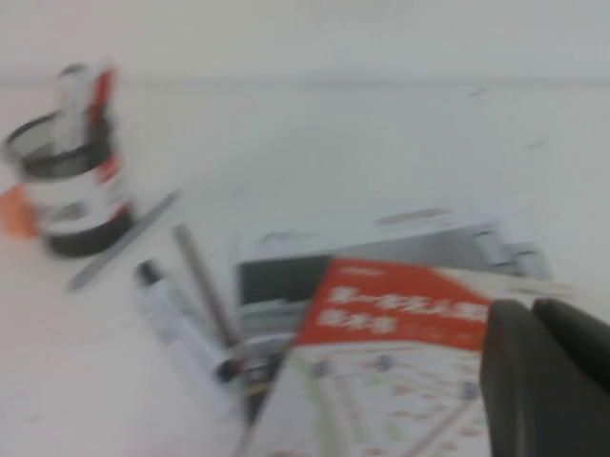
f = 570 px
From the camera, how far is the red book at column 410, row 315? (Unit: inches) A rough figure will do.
16 inches
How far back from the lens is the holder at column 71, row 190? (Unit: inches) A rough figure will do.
19 inches
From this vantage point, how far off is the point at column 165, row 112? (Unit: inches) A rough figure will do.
30 inches
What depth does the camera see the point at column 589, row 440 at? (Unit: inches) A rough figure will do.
3 inches
